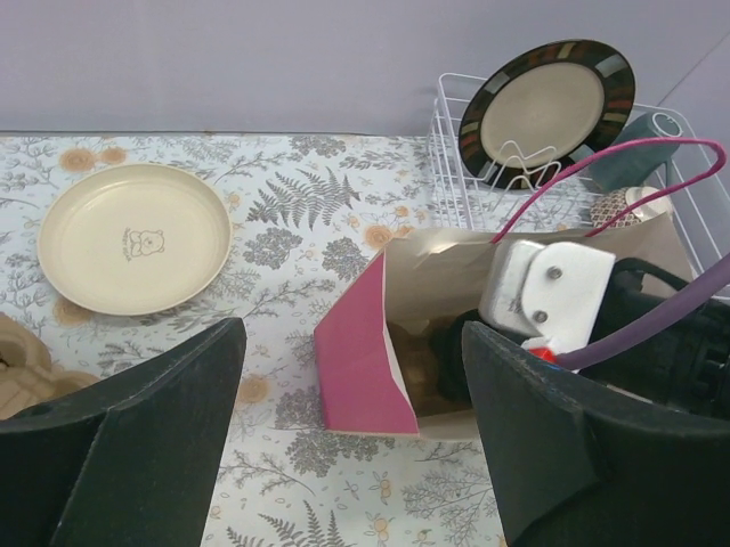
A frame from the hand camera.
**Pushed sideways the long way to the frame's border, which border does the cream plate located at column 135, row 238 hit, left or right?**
right

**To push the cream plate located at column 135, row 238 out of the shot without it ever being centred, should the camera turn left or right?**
right

